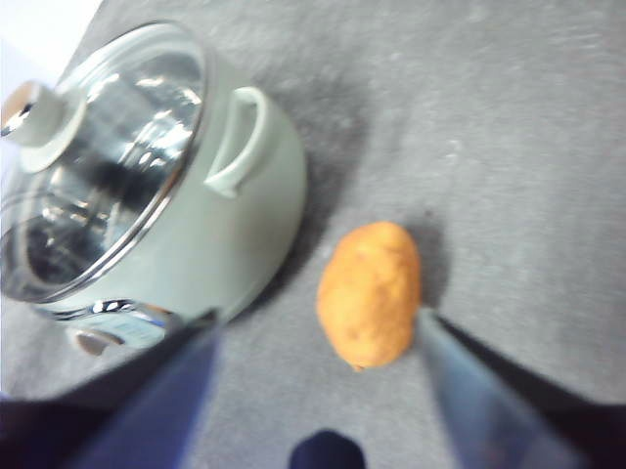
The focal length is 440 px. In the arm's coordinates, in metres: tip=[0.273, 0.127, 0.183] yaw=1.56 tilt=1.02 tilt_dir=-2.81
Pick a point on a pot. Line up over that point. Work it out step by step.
Pot: pixel (197, 225)
Going straight down, the gripper lands at: (456, 414)
Gap right in the image ≈ -0.123 m
Gap up in the image ≈ 0.105 m
Image right, in the arm's axes = (cos(yaw), sin(yaw)) = (cos(1.56), sin(1.56)) = (0.011, 1.000)
Image up, in the arm's axes = (-sin(yaw), cos(yaw)) = (-1.000, 0.011)
Move = gap right × image right + gap up × image up = -0.123 × (0.011, 1.000) + 0.105 × (-1.000, 0.011) = (-0.106, -0.122) m
New position = tip + move = (0.273, 0.127) + (-0.106, -0.122) = (0.167, 0.005) m
Distance to move = √((-0.106)² + (-0.122)²) = 0.162 m
Lined up to begin with (within 0.02 m)? 0.162 ≥ 0.02, so no
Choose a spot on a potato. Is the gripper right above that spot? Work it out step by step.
Potato: pixel (372, 291)
Going straight down, the gripper lands at: (456, 414)
Gap right in the image ≈ -0.028 m
Gap up in the image ≈ 0.063 m
Image right, in the arm's axes = (cos(yaw), sin(yaw)) = (cos(1.56), sin(1.56)) = (0.011, 1.000)
Image up, in the arm's axes = (-sin(yaw), cos(yaw)) = (-1.000, 0.011)
Move = gap right × image right + gap up × image up = -0.028 × (0.011, 1.000) + 0.063 × (-1.000, 0.011) = (-0.063, -0.027) m
New position = tip + move = (0.273, 0.127) + (-0.063, -0.027) = (0.210, 0.100) m
Distance to move = √((-0.063)² + (-0.027)²) = 0.069 m
Lined up (within 0.02 m)? 0.069 ≥ 0.02, so no
